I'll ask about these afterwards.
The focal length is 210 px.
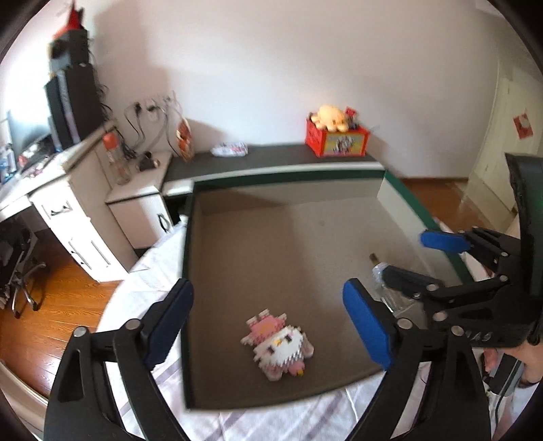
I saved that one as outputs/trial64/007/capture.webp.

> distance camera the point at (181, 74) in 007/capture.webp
79.4 centimeters.
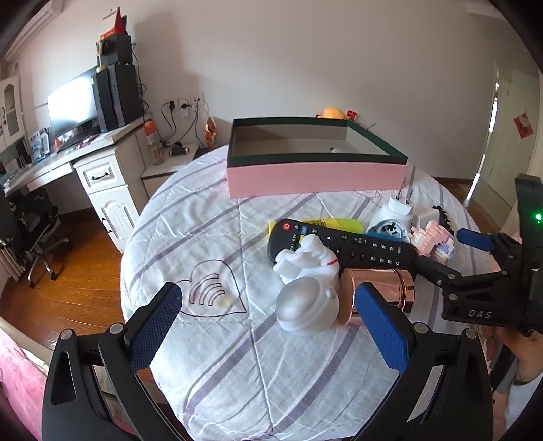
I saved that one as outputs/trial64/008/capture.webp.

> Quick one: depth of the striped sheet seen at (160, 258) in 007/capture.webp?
22.4 centimeters.
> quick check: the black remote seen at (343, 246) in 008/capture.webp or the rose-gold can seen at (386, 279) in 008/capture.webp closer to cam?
The rose-gold can.
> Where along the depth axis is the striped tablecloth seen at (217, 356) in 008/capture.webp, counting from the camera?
12.6 centimeters.
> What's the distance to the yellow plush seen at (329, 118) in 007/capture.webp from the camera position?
95.4 centimeters.
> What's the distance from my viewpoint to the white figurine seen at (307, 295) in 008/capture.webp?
12.5 centimeters.
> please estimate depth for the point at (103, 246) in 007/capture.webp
74.3 centimeters.
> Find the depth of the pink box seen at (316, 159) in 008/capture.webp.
25.9 centimeters.
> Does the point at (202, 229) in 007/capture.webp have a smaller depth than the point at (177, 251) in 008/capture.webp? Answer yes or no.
No.
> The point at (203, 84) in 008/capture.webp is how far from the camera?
106.0 centimeters.
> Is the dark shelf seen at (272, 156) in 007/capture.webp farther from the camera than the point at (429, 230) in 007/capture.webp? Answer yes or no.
Yes.
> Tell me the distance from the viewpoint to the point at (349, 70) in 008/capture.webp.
108.9 centimeters.
